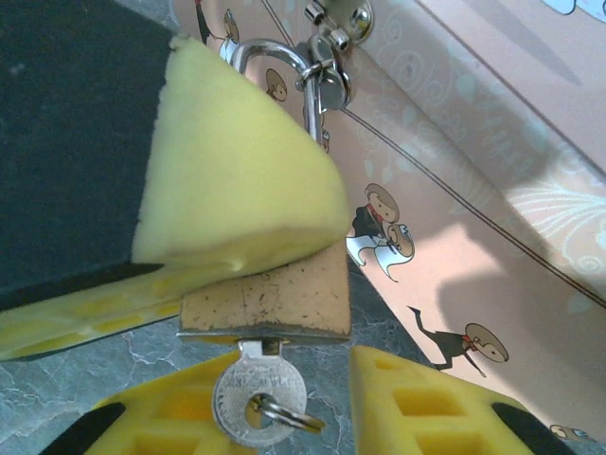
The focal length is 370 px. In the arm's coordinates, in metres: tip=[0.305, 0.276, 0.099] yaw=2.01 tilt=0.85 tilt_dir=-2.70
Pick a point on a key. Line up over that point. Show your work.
Key: at (259, 376)
Going straight down, the gripper lands at: (308, 363)
Offset right in the picture: about -0.009 m
Offset up in the picture: about -0.002 m
Picture right, in the arm's axes = (cos(yaw), sin(yaw)) = (cos(2.01), sin(2.01)) = (-0.425, 0.905)
Picture up, in the arm's axes = (-sin(yaw), cos(yaw)) = (-0.905, -0.425)
Move = offset right * picture right + offset up * picture up = -0.009 * (-0.425, 0.905) + (-0.002) * (-0.905, -0.425) = (0.006, -0.007) m
Goal = tip + move = (0.305, 0.276) + (0.006, -0.007) = (0.311, 0.269) m
Distance to move = sqrt(0.006^2 + (-0.007)^2) = 0.009 m
Lined up before moving (within 0.02 m)? 0.009 < 0.02, so yes
